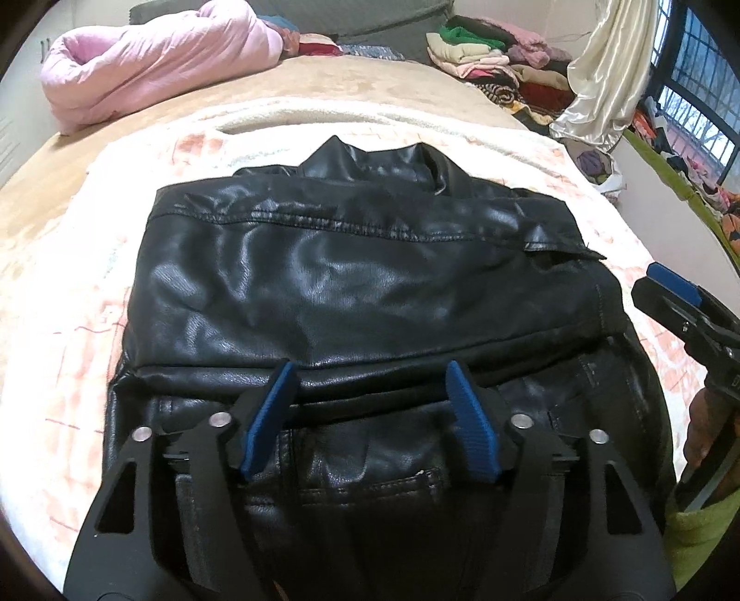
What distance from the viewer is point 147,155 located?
0.26 metres

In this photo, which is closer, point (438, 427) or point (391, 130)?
point (438, 427)

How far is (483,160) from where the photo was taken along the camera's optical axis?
39.6 cm

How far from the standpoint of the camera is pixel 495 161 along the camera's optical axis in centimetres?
40.5

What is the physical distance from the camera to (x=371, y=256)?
174 mm

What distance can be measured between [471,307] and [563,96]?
191.7 centimetres

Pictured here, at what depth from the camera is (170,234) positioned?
15.0 cm

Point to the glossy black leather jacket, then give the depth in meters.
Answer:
(351, 286), 0.159 meters

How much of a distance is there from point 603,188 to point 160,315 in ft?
5.49

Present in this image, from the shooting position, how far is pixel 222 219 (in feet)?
0.54

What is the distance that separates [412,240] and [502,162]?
1.172 feet

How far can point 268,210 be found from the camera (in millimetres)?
175

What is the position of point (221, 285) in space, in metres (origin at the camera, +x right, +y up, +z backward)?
(-0.081, 0.005, -0.141)

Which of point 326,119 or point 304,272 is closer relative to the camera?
point 304,272

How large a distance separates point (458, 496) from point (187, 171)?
0.38m

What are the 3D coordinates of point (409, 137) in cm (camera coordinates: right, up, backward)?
(6.2, 24.5, -39.1)

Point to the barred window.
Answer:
(693,92)

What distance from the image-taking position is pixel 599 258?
0.691ft

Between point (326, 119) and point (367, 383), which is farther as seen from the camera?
point (326, 119)
